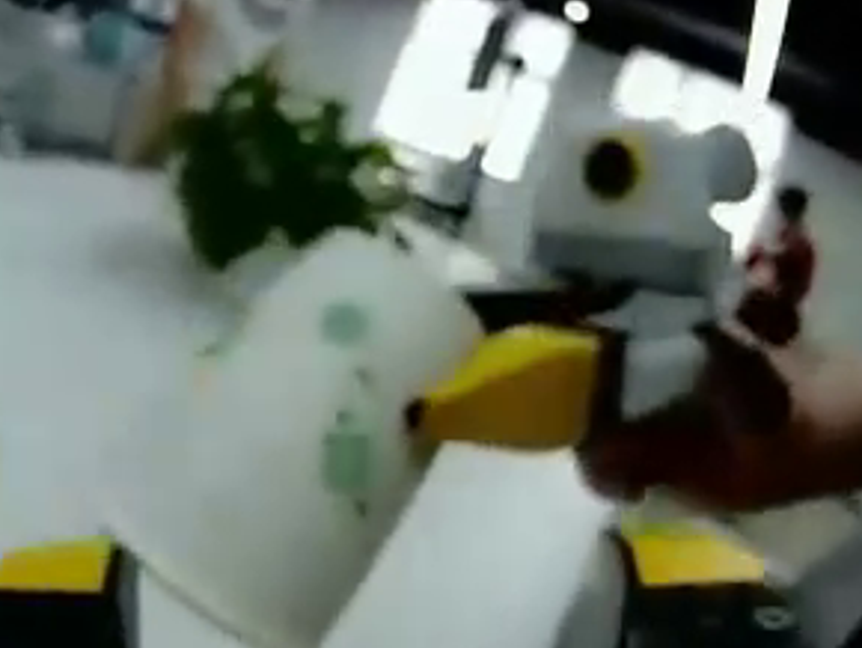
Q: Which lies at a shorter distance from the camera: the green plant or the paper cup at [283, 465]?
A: the paper cup
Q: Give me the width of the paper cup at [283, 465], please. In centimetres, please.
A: 4.9 centimeters
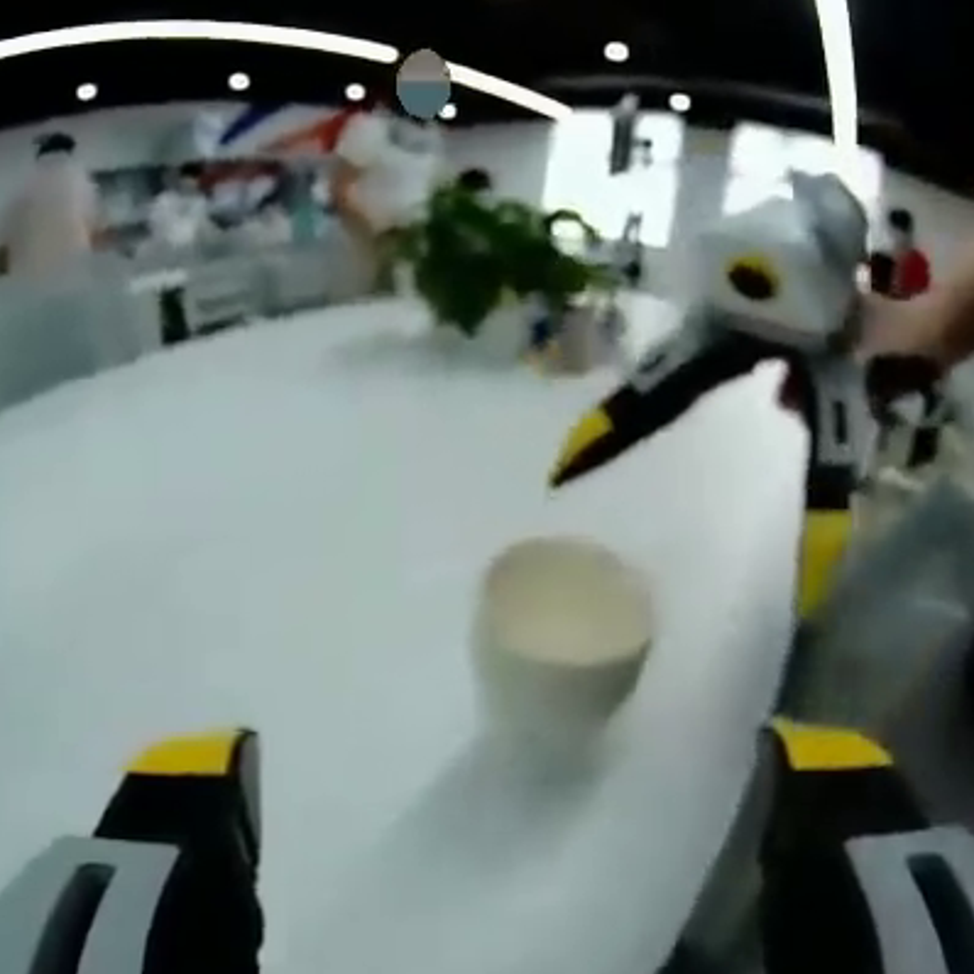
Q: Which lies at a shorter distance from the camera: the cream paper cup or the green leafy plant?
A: the cream paper cup
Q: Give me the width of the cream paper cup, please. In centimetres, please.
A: 6.5 centimeters
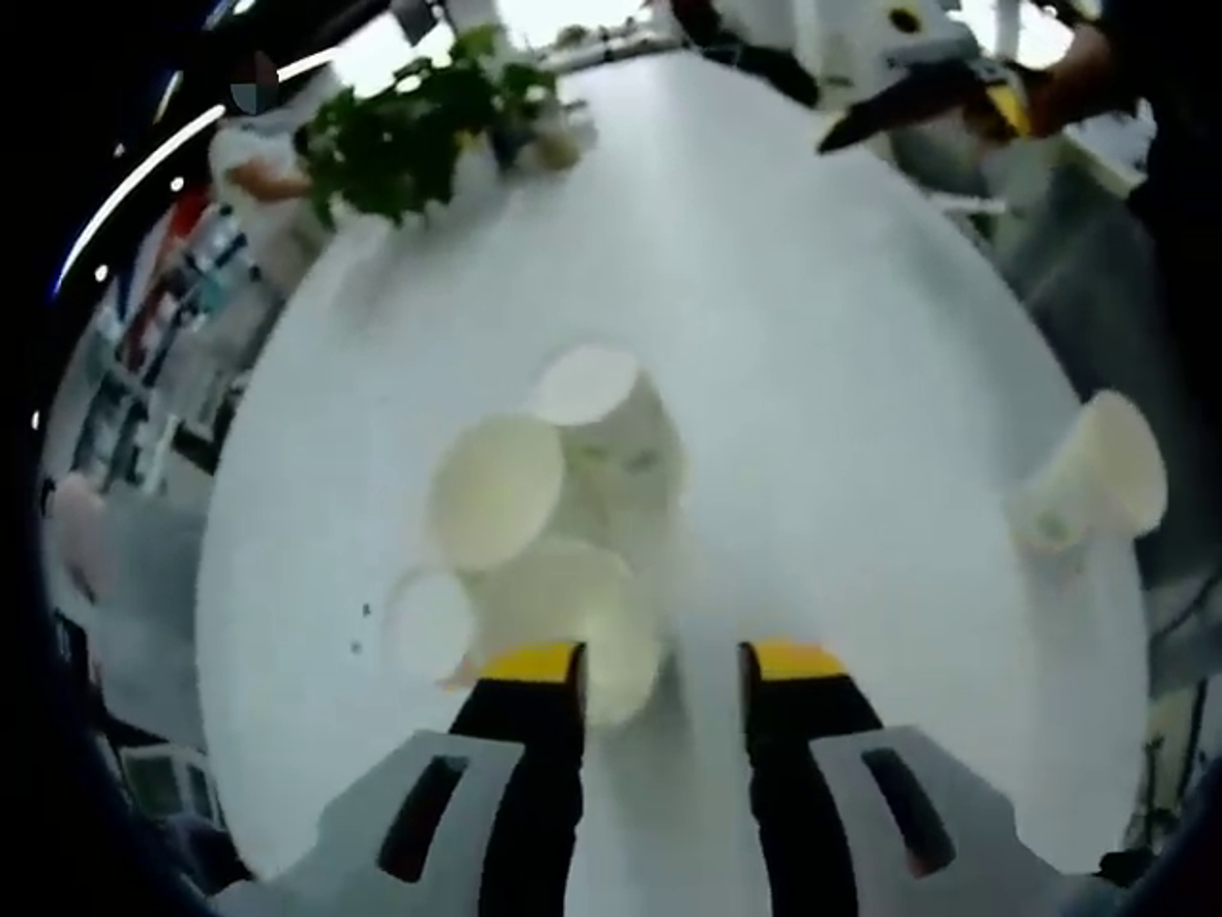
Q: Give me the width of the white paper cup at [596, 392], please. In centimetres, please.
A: 4.9 centimeters
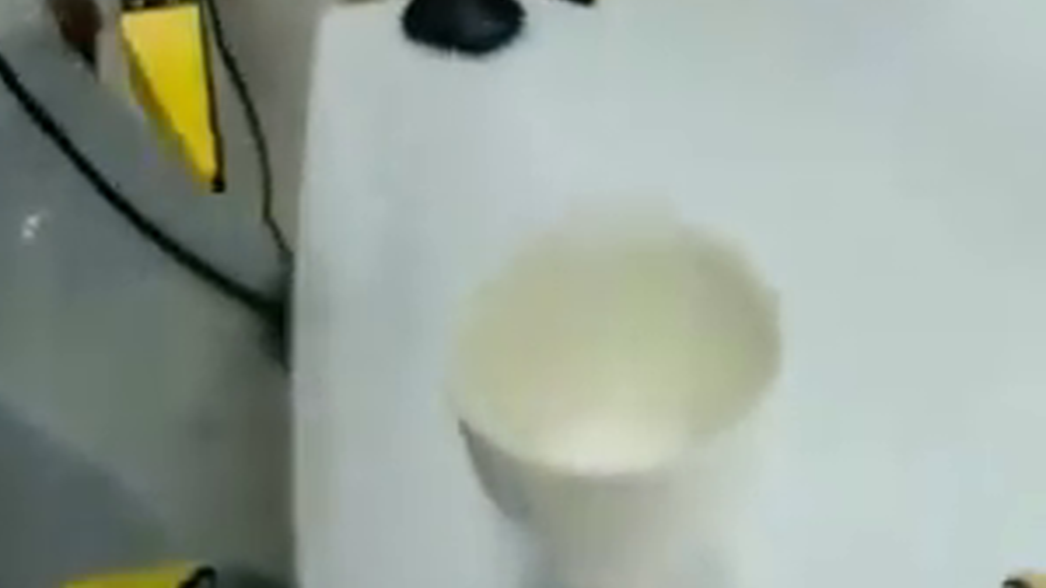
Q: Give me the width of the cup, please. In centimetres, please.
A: 7.0 centimeters
